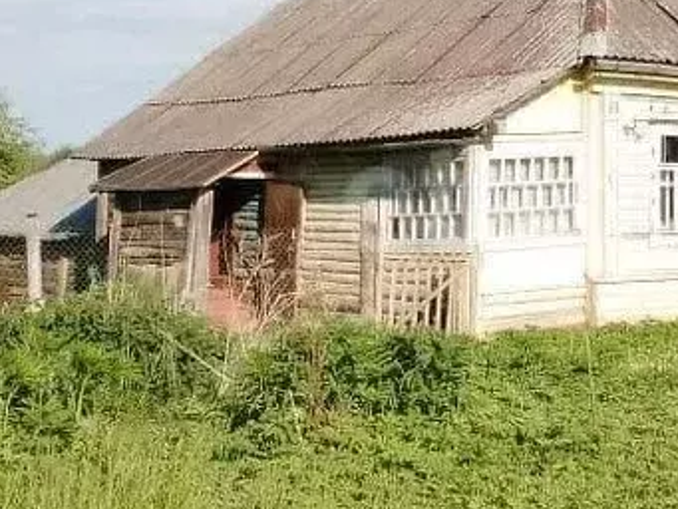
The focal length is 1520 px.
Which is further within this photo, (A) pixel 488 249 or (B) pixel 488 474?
(A) pixel 488 249

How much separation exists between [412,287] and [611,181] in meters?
2.97

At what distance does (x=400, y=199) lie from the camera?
62.9ft

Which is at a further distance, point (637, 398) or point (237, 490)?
point (637, 398)

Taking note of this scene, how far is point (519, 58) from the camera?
19004 millimetres

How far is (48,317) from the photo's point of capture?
12132mm

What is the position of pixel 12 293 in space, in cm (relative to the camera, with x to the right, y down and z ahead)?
(-561, 66, 2728)

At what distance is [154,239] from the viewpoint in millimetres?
21689

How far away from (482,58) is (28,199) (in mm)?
12734

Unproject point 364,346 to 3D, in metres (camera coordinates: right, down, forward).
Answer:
(0.18, 0.61, 10.10)

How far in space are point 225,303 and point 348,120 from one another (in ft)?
11.5

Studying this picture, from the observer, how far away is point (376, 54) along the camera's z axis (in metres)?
22.3

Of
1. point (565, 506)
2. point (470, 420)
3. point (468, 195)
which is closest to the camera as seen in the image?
point (565, 506)

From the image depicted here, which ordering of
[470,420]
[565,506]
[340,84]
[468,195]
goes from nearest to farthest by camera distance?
[565,506]
[470,420]
[468,195]
[340,84]

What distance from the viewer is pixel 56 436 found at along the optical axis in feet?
29.1

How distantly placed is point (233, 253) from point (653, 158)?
6388 millimetres

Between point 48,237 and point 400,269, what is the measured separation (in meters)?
10.4

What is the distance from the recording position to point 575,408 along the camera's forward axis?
10256 millimetres

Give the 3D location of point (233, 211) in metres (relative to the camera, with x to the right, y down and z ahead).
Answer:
(-1.52, -0.63, 22.50)

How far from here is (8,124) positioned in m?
37.7

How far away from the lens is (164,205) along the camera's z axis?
854 inches

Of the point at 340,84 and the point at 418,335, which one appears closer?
the point at 418,335

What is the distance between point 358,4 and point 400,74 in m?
5.22
